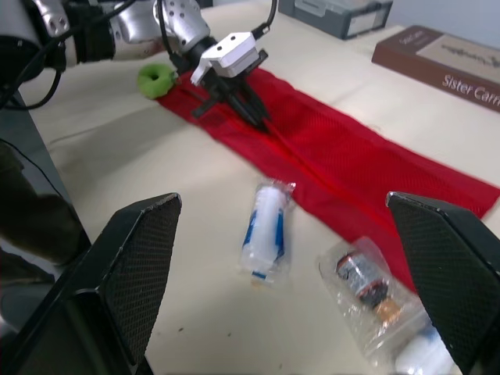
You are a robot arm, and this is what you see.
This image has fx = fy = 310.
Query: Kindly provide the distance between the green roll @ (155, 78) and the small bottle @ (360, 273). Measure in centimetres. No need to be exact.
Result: 40 cm
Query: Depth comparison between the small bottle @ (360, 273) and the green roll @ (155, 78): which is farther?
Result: the green roll
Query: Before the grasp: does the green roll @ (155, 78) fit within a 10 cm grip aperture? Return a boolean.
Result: true
